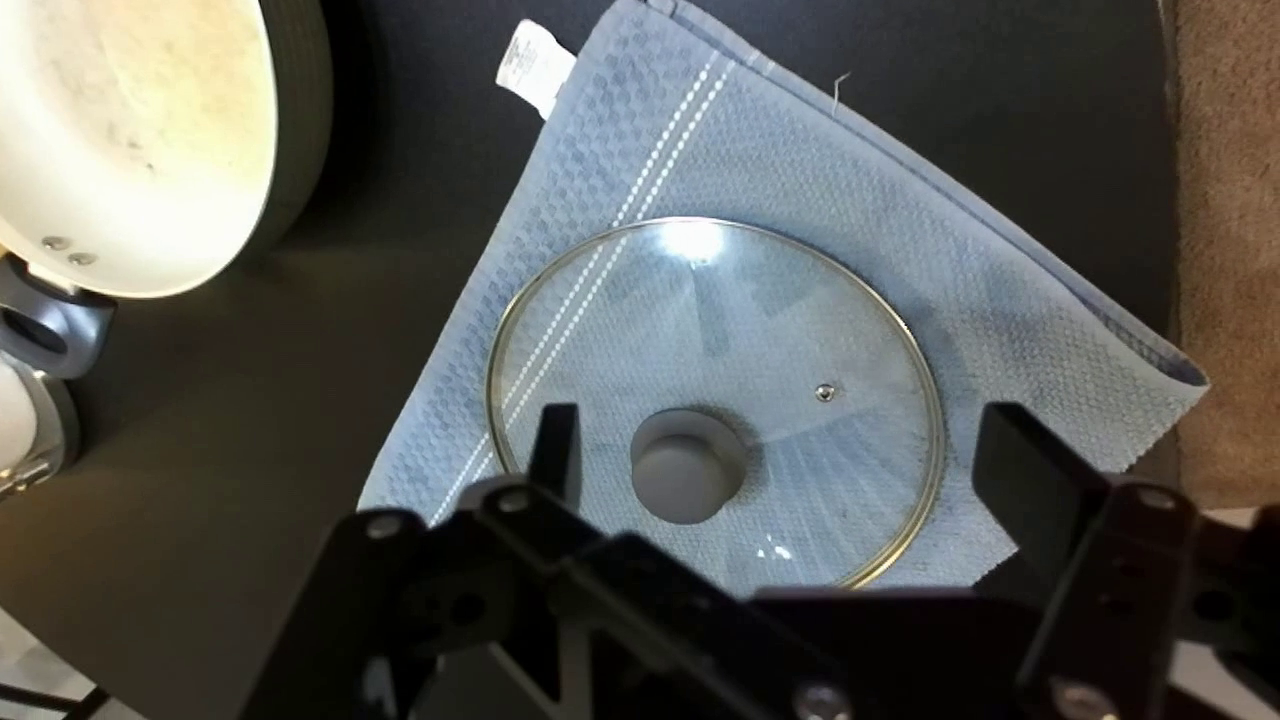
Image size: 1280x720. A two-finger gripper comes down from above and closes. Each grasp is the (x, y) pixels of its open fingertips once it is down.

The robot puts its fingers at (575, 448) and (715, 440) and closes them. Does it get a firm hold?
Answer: No

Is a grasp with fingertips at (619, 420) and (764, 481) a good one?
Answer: Yes

